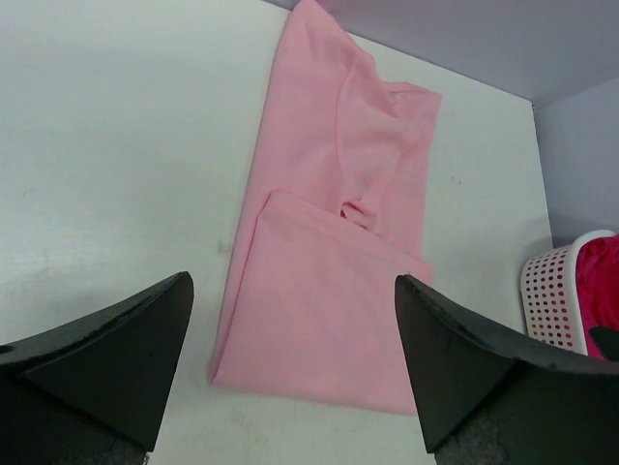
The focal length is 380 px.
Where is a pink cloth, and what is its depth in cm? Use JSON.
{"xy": [330, 232], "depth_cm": 39.2}
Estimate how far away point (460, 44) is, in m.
0.50
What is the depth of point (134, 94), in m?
0.30
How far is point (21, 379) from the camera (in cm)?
6.1
